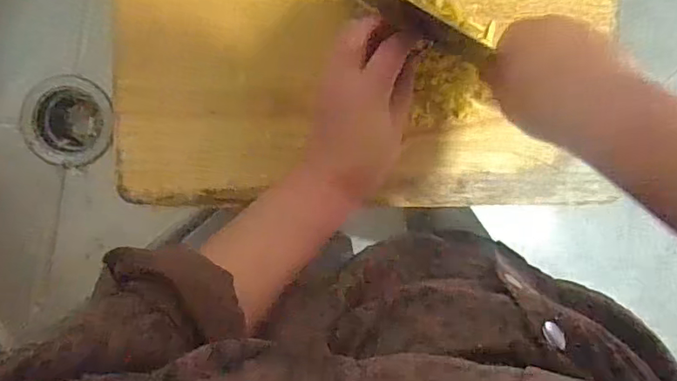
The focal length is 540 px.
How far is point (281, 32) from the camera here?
43.6 centimetres

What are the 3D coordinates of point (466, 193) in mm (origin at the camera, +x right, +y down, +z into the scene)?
(113, 1, 470)

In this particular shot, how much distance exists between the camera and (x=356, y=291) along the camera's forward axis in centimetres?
33.6

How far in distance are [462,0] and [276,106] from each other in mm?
181

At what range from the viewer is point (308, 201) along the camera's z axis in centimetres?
42.3

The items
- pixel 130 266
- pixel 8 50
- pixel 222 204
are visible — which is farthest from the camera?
pixel 8 50

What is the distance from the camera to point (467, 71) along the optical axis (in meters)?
0.44

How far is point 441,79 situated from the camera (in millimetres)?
443

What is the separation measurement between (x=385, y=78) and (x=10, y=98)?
1.917 ft

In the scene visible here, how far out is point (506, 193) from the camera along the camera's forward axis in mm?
470

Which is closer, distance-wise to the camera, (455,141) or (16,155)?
(455,141)

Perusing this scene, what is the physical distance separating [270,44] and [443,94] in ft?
0.49

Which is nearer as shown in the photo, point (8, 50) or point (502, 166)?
point (502, 166)

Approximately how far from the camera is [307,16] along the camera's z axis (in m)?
0.44

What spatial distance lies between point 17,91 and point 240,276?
51.4 cm

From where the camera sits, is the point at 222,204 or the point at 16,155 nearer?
the point at 222,204

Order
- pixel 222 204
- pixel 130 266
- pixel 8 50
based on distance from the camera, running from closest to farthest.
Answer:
1. pixel 130 266
2. pixel 222 204
3. pixel 8 50

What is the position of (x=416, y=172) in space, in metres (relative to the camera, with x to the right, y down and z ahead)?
(0.067, -0.017, 0.460)

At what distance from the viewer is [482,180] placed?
1.536ft

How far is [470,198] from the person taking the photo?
47.0 cm

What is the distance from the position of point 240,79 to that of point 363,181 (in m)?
0.13

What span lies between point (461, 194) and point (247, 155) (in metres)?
0.19

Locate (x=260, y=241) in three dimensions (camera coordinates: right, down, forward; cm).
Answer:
(-6.0, 3.8, 42.8)
